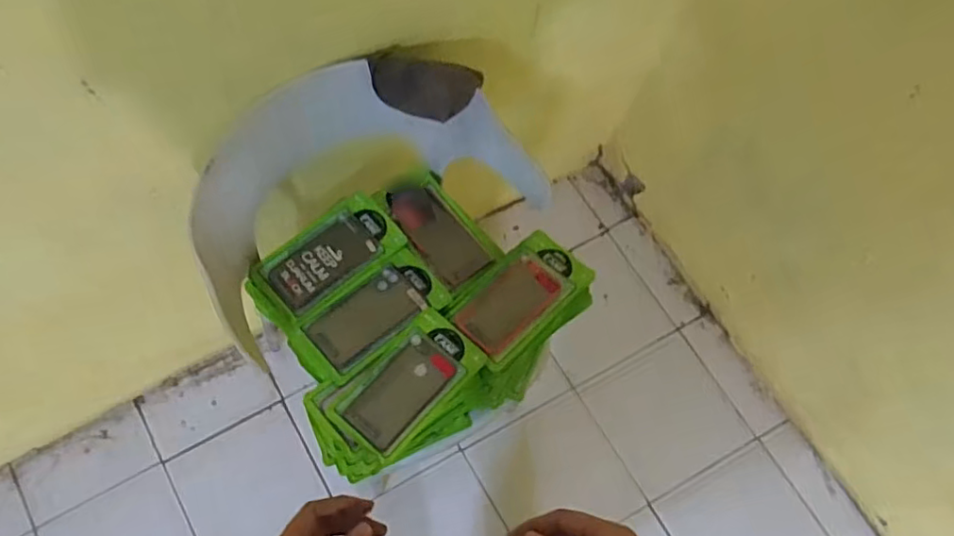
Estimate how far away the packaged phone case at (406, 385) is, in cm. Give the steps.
Endpoints: (324, 463), (479, 351)
True size ≈ 26.0 cm
Apparent size = √((479 - 324)² + (463 - 351)²) = 191 px
Focal length ≈ 630 px
Distance from the camera = focal length × true size / apparent size = 630 × 26.0 / 191 = 85.8 cm
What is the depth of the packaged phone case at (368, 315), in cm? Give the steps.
Endpoints: (303, 366), (425, 271)
True size ≈ 21.9 cm
Apparent size = √((425 - 303)² + (366 - 271)²) = 155 px
Distance from the camera = focal length × true size / apparent size = 630 × 21.9 / 155 = 89.0 cm
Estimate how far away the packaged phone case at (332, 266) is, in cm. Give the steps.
Endpoints: (255, 307), (388, 212)
True size ≈ 24.0 cm
Apparent size = √((388 - 255)² + (307 - 212)²) = 163 px
Distance from the camera = focal length × true size / apparent size = 630 × 24.0 / 163 = 92.8 cm
